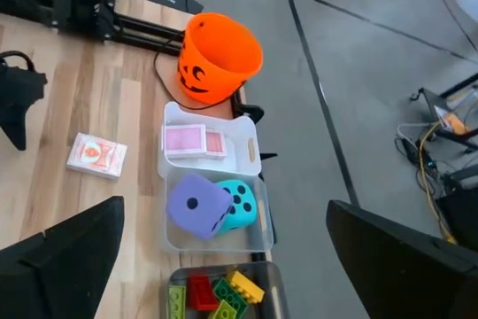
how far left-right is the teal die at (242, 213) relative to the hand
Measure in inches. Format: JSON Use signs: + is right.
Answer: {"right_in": 2.4}
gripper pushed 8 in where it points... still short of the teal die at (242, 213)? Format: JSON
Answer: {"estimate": true}
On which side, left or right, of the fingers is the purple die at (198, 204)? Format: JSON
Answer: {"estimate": "left"}
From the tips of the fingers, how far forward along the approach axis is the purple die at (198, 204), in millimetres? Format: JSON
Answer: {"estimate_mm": 278}
